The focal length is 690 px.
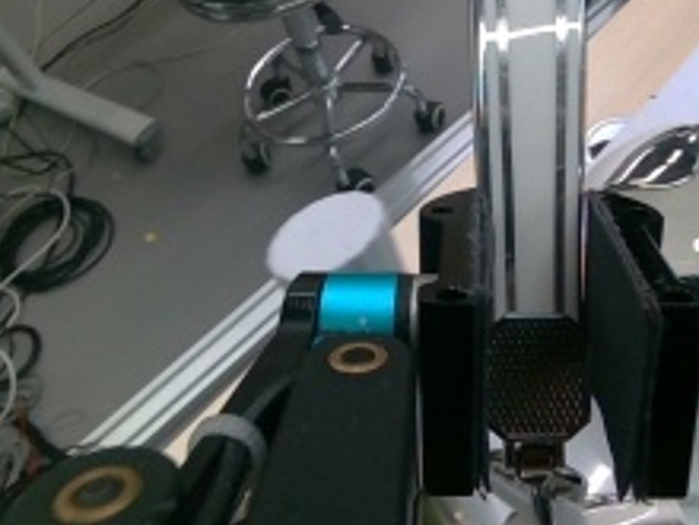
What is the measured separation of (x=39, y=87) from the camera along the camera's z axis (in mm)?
1626

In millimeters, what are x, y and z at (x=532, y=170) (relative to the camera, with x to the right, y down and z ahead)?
(25, -13, 92)

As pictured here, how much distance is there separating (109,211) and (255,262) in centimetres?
36.0

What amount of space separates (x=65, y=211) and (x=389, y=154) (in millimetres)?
649

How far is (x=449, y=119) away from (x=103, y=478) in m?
1.38

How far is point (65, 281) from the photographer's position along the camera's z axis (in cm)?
137.5

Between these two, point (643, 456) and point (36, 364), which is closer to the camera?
point (643, 456)

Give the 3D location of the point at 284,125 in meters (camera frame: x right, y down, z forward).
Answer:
(-0.125, -0.274, 1.406)

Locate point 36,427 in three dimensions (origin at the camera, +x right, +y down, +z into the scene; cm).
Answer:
(-48.8, 26.0, 121.4)

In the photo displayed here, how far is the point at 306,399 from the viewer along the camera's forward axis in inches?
2.63

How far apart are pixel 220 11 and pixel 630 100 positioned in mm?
709

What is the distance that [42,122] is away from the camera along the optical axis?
1.67 metres

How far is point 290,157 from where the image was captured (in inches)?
55.29

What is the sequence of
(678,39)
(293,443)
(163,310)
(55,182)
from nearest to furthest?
(293,443), (678,39), (163,310), (55,182)

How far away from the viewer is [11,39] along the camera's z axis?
5.065 feet

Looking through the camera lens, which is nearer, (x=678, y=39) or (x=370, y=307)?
(x=370, y=307)

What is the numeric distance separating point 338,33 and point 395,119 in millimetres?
209

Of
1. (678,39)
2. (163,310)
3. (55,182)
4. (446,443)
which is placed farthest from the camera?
(55,182)

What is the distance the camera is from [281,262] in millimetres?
117

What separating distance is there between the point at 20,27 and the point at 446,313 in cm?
216.0

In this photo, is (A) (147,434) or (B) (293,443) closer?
(B) (293,443)

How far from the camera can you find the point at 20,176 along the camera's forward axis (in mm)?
1565

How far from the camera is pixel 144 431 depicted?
1150 millimetres
